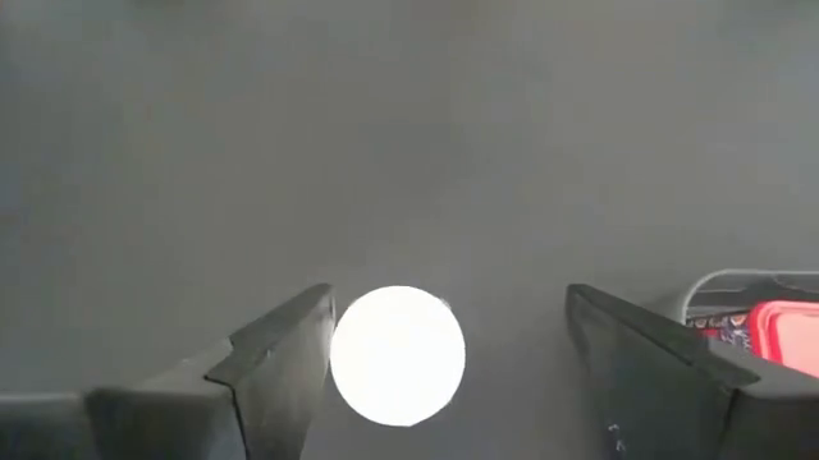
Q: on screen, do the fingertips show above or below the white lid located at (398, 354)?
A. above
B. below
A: A
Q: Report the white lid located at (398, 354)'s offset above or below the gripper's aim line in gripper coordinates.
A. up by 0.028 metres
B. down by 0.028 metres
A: B
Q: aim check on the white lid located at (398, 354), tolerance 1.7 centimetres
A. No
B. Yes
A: A
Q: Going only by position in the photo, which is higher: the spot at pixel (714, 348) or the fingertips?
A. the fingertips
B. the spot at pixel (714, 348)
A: A
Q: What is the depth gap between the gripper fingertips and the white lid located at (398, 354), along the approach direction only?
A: 0.016 metres
